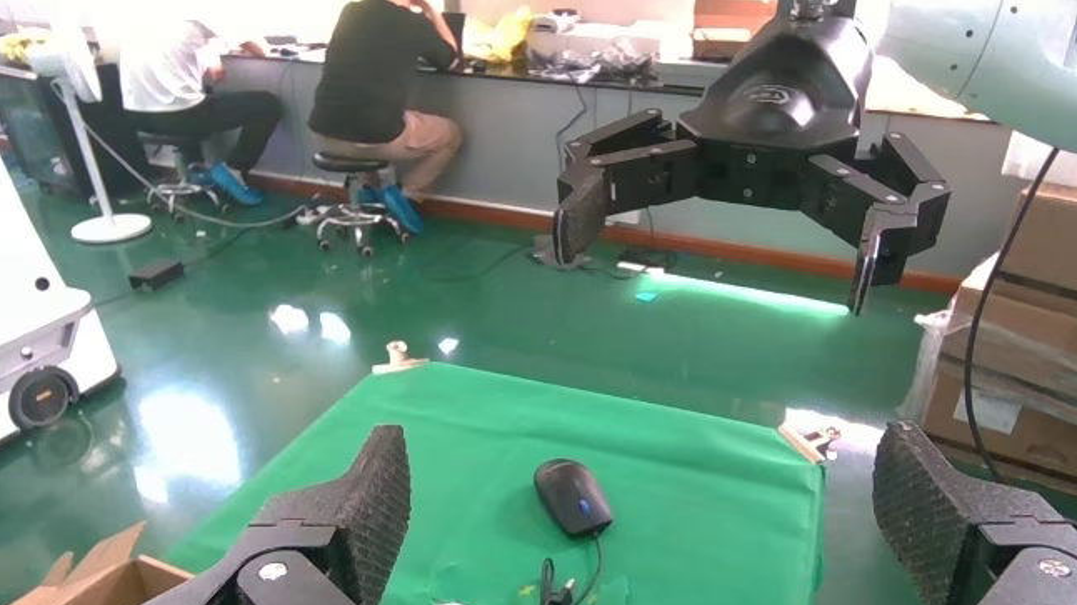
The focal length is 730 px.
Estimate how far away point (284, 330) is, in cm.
269.0
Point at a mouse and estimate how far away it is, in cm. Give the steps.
Pixel: (571, 495)
Endpoints: (549, 516), (596, 478)
Apparent size = √((596 − 549)² + (516 − 478)²) = 60 px
Physical size ≈ 6.2 cm
Depth = focal length × physical size ÷ apparent size = 730 × 6.2 ÷ 60 = 75.4 cm
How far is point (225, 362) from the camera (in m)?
2.48
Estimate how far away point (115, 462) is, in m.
2.02
